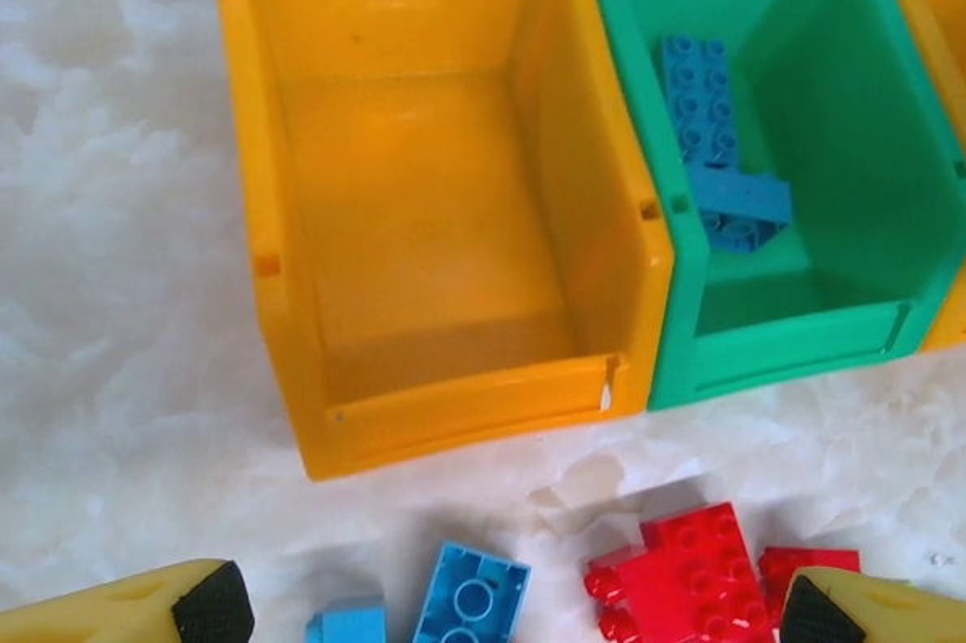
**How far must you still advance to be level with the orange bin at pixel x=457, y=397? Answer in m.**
0.113

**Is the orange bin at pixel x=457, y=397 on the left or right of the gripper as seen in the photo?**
left

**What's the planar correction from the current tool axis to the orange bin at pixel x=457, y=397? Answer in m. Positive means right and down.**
[-0.019, 0.030]

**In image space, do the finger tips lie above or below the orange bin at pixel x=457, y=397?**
below

